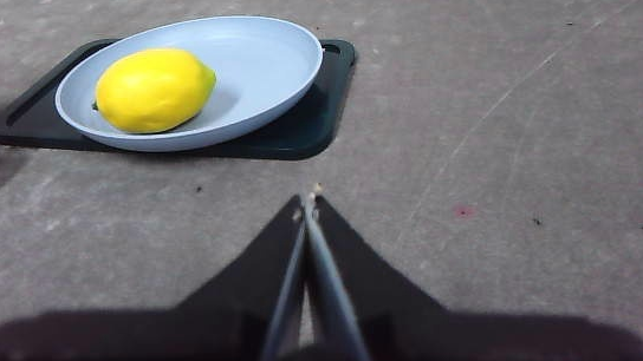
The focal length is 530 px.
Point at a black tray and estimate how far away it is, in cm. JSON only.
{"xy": [301, 133], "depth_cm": 36.6}
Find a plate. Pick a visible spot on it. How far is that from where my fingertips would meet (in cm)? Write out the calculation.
Where the fingertips would meet: at (311, 233), depth: about 12.3 cm
Plate: at (265, 59), depth: about 45.0 cm
Forward = object depth - fingertip depth = 45.0 - 12.3 = 32.7 cm
Right of the fingertips: about -3.6 cm
Down from the fingertips: about -6.9 cm
Distance = sqrt(forward^2 + right^2 + down^2) = sqrt(32.7^2 + (-3.6)^2 + (-6.9)^2) = 33.6 cm
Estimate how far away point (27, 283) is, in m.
0.286
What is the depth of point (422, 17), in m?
0.522
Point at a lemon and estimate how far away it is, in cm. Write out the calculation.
Position in the image: (151, 90)
Edge pixels: (96, 90), (210, 90)
Size in pixels = 210 - 96 = 114 px
True size: about 7.4 cm
Distance from the camera = focal length * true size / size in pixels = 530 * 7.4 / 114 = 34.4 cm
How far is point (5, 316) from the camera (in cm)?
26.8
